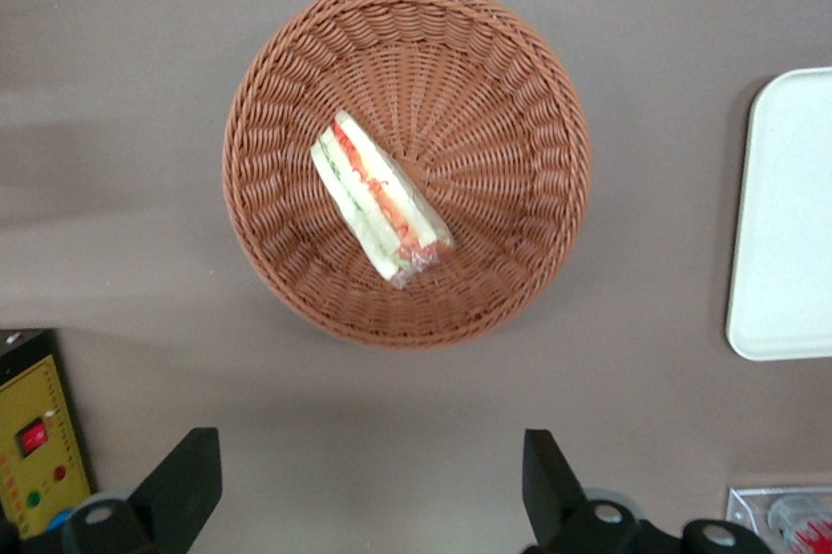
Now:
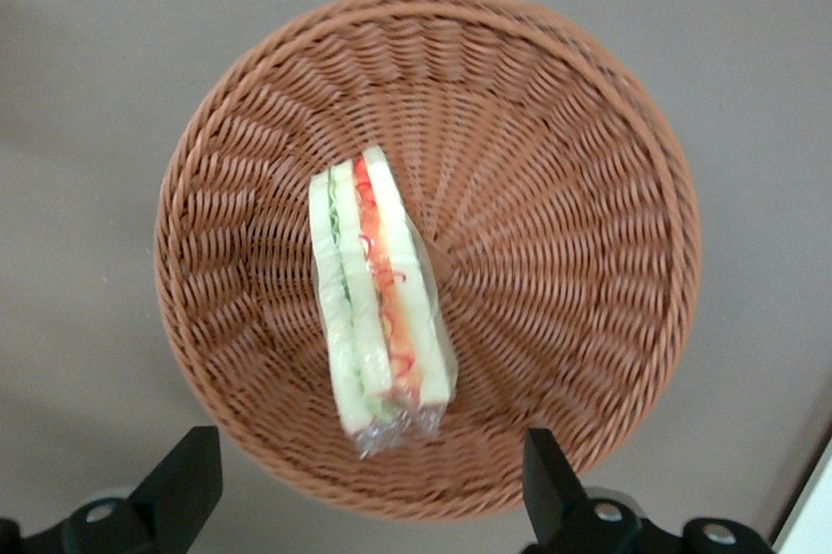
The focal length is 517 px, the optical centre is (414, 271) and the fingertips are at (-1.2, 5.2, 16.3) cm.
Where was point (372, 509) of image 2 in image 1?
[437, 342]
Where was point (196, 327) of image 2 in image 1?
[280, 272]
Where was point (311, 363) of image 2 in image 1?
[362, 270]
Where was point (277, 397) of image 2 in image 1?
[349, 300]
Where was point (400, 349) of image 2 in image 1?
[399, 222]
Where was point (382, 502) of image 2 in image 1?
[441, 335]
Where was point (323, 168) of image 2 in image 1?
[315, 139]
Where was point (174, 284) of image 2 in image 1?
[256, 249]
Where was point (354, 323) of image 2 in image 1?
[367, 220]
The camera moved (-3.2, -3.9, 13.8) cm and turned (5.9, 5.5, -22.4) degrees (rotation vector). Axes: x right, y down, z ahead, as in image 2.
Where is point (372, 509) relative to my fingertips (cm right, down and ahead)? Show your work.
In image 1: (437, 342)
Lens distortion: small
Without the rotation = (437, 342) rotated by (-5.9, -5.5, 22.4) degrees = (349, 390)
Disparity in y = 390 - 509 = -119 px
Pixels from centre = 390 - 271 = 119 px
Depth = (focal length * move down - pixels from centre * move ahead) / disparity = (517 * (-3.9) - 119 * 13.8) / (-119) = (-2016.3 - 1642.2) / (-119) = -3658.5 / (-119) = 30.7 cm
Right of the camera = (x - centre x) * depth / focal length = (372 - 414) * 30.7 / 517 = -2.5 cm
Down from the camera = (y - centre y) * depth / focal length = (509 - 271) * 30.7 / 517 = 14.1 cm
From the fingertips = (right, down, depth) - fingertips = (-2.5, 14.1, 30.7) - (-1.2, 5.2, 16.3) = (-1.3, 8.9, 14.4) cm
Is that point where the fingertips would close? no
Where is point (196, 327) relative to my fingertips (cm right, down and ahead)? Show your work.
In image 1: (280, 272)
Lens distortion: small
Without the rotation = (280, 272) rotated by (-5.9, -5.5, 22.4) degrees = (226, 262)
Disparity in y = 262 - 327 = -65 px
Pixels from centre = 262 - 271 = -9 px
Depth = (focal length * move down - pixels from centre * move ahead) / disparity = (517 * (-3.9) - (-9) * 13.8) / (-65) = (-2016.3 - (-124.2)) / (-65) = -1892.1 / (-65) = 29.1 cm
Right of the camera = (x - centre x) * depth / focal length = (196 - 414) * 29.1 / 517 = -12.3 cm
Down from the camera = (y - centre y) * depth / focal length = (327 - 271) * 29.1 / 517 = 3.2 cm
From the fingertips = (right, down, depth) - fingertips = (-12.3, 3.2, 29.1) - (-1.2, 5.2, 16.3) = (-11.1, -2.0, 12.8) cm
Is that point where the fingertips would close? no
